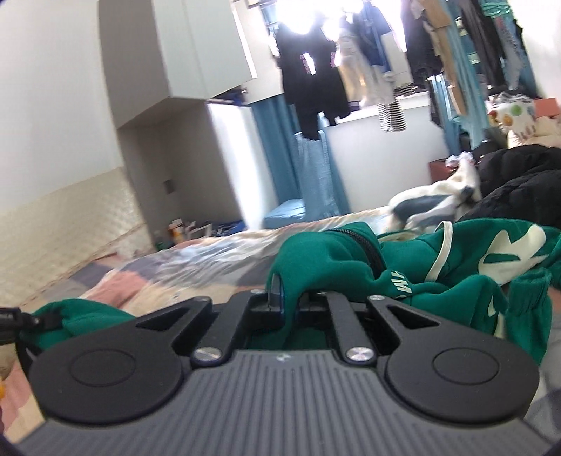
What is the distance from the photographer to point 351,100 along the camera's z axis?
1.48 meters

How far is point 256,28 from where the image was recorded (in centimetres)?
176.3

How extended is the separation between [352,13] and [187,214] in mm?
1845

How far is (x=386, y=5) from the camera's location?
1.03 metres

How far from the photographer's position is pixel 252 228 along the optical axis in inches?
67.43

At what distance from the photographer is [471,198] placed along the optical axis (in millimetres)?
561

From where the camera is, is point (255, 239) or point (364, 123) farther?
point (364, 123)

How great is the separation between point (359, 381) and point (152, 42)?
1528 mm

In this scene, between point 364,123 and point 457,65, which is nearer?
point 457,65

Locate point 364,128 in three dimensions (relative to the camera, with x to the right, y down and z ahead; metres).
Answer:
(0.661, -0.755, 2.011)

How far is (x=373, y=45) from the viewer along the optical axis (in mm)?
1206

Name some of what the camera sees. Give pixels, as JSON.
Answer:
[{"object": "black jacket", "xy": [518, 182]}]

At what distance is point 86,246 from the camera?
0.95 meters

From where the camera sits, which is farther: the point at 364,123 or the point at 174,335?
the point at 364,123

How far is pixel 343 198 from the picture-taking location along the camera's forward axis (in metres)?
2.19

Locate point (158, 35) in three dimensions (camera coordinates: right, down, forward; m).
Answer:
(-0.658, -0.955, 0.984)

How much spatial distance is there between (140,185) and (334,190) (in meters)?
1.48

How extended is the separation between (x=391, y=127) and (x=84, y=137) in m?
1.94
